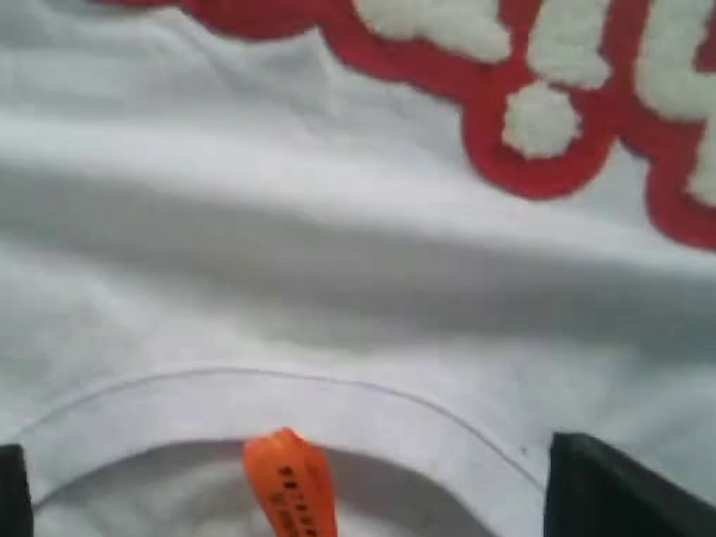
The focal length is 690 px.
Operator: Which is the closer one to the gripper tips, the orange neck tag at column 296, row 506 or the letters at column 534, row 72? Use a full sentence.
Robot: Comparing distances from the fingertips to the orange neck tag at column 296, row 506 and to the letters at column 534, row 72, the shorter one belongs to the orange neck tag.
